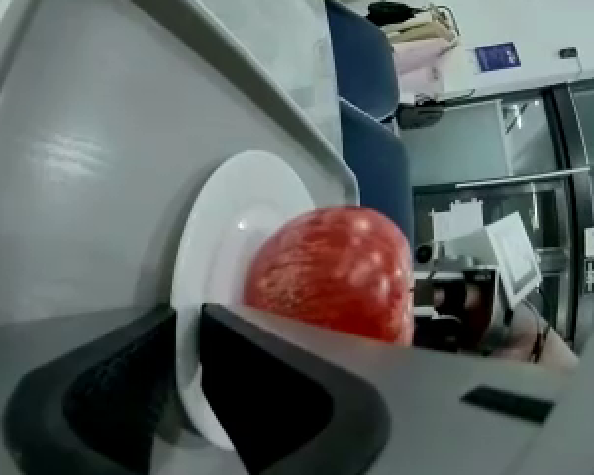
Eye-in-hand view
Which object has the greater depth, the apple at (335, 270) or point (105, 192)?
The apple at (335, 270), I'd say.
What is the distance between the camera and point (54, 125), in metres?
The depth is 0.065 m.
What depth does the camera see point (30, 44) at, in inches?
About 2.0 in from the camera.
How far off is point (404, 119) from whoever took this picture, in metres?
2.885 m, roughly.
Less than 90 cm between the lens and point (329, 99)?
yes
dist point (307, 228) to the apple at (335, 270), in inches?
About 0.9 in, straight-line.
